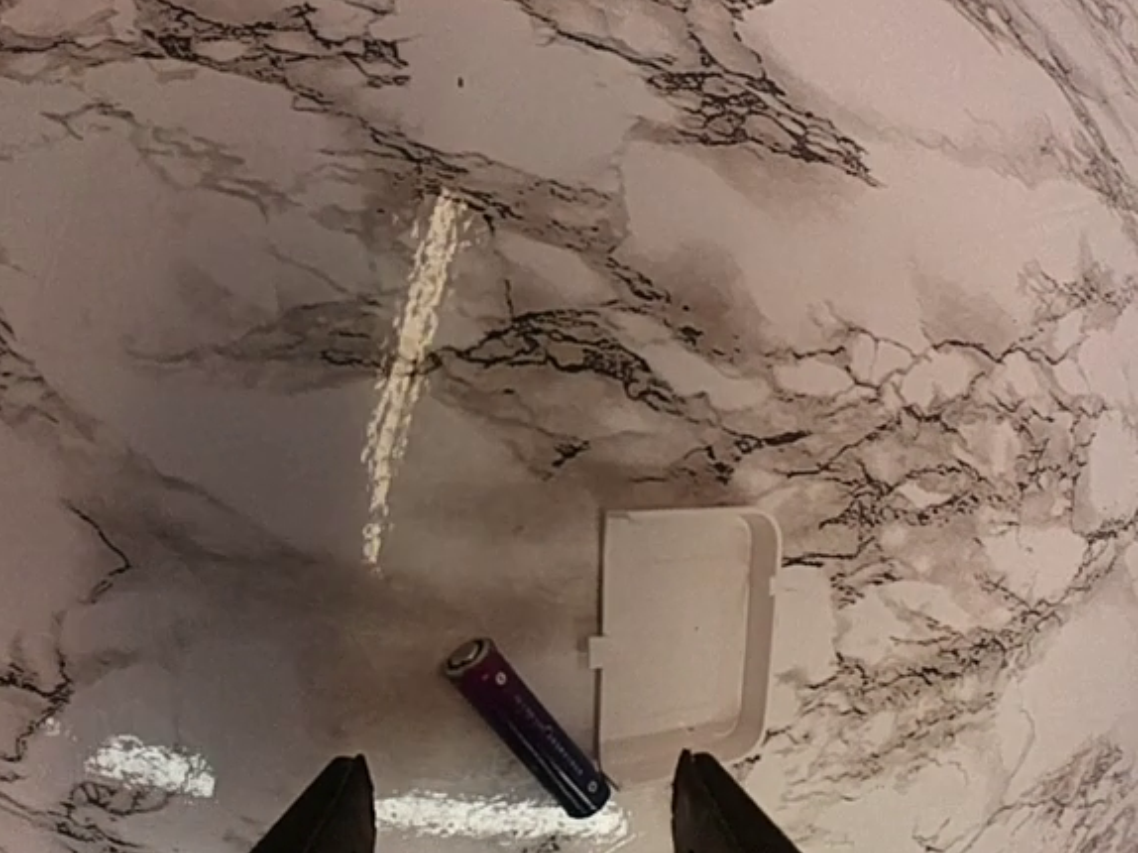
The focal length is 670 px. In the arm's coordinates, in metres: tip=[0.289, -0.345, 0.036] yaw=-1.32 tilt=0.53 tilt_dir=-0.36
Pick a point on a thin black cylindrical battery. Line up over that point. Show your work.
Thin black cylindrical battery: pixel (478, 671)
Where the gripper would land: (483, 733)
Offset right in the image ≈ -0.002 m
Offset up in the image ≈ 0.014 m
Image right, in the arm's axes = (cos(yaw), sin(yaw)) = (cos(-1.32), sin(-1.32)) = (0.248, -0.969)
Image up, in the arm's axes = (-sin(yaw), cos(yaw)) = (0.969, 0.248)
Move = offset right · image right + offset up · image up = -0.002 · (0.248, -0.969) + 0.014 · (0.969, 0.248) = (0.013, 0.005) m
Goal = tip + move = (0.289, -0.345) + (0.013, 0.005) = (0.302, -0.340) m
Length of the move = √(0.013² + 0.005²) = 0.014 m
Already lined up (within 0.02 m)? 0.014 < 0.02, so yes
